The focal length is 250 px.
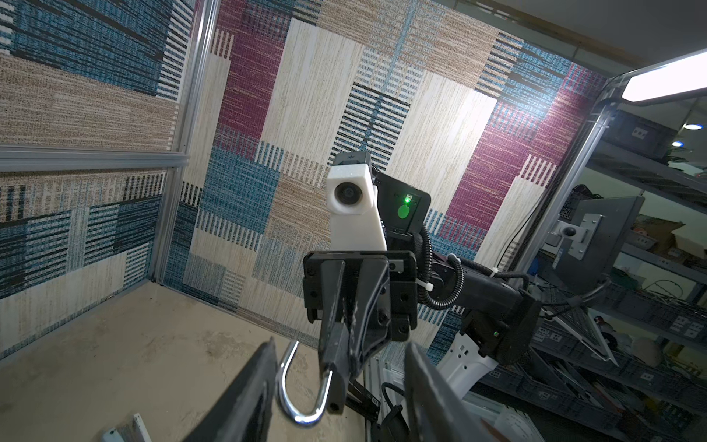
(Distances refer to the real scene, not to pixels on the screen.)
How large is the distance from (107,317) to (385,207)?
29.20 inches

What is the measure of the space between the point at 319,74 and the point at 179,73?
1.192 ft

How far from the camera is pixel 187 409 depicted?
49.5cm

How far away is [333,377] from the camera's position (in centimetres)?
13.0

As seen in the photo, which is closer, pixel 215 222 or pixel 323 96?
pixel 323 96

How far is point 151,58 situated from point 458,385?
88.5cm

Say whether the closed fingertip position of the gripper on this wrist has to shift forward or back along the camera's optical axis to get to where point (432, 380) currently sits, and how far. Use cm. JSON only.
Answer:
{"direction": "back", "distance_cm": 2.2}

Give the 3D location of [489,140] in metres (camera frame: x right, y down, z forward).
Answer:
(0.399, -0.182, 0.657)

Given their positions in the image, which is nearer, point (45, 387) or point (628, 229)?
point (45, 387)

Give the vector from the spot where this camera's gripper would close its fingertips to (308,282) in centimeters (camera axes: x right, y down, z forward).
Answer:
(-2.8, 0.8, 13.2)

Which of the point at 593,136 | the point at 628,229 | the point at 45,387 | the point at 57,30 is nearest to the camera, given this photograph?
the point at 57,30

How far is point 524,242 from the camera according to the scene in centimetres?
69.7

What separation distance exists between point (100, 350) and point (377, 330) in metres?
0.669

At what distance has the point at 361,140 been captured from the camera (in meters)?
0.676

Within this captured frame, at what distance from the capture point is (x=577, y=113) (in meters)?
0.633

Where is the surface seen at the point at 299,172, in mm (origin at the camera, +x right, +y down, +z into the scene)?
(-114, -110, 711)

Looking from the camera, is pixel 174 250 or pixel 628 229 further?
pixel 174 250

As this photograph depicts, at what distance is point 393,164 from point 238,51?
19.80 inches

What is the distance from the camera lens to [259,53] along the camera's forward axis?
66.1 cm

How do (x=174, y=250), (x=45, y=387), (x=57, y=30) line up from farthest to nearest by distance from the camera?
1. (x=174, y=250)
2. (x=45, y=387)
3. (x=57, y=30)

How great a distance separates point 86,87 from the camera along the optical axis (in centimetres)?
45.4

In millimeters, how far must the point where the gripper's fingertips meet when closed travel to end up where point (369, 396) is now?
662

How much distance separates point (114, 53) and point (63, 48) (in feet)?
0.280

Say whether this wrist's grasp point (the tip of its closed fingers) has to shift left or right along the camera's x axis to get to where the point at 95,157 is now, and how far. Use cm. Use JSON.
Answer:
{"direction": "left", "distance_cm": 45.2}

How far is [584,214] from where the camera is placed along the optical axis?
0.697 meters

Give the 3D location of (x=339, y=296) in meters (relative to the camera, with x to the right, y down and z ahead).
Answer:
(0.000, 0.057, 0.181)

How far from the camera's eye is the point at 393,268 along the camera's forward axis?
0.217 m
